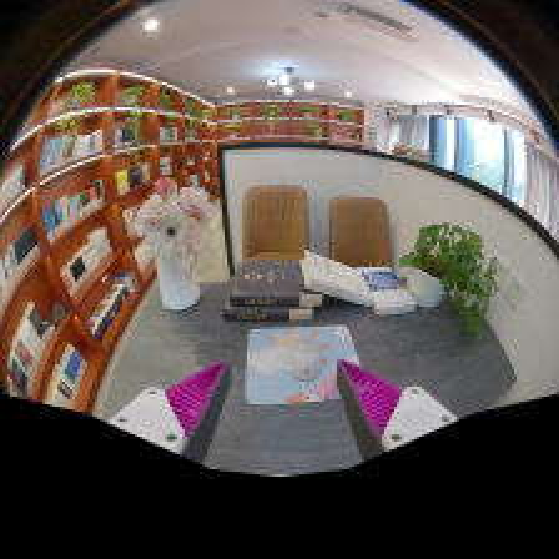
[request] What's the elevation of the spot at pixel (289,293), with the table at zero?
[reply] Its height is 0.063 m.
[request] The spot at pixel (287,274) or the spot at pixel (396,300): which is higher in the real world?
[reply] The spot at pixel (287,274) is higher.
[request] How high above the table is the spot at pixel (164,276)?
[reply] Its height is 0.111 m.
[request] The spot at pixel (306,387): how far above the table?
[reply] It's 0.000 m up.
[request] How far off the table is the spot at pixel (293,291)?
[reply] Its height is 0.063 m.
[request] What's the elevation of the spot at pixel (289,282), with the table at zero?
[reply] Its height is 0.065 m.
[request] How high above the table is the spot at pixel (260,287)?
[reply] Its height is 0.065 m.
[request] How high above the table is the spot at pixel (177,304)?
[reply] Its height is 0.023 m.
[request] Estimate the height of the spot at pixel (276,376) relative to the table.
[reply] It's 0.000 m up.
